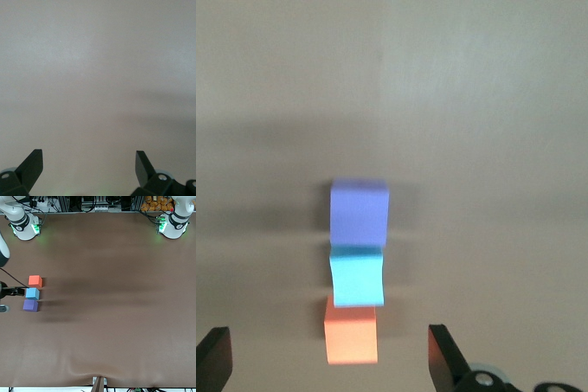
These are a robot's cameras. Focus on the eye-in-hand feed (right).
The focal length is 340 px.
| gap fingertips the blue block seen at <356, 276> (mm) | 214 |
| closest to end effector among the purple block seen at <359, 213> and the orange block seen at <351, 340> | purple block |
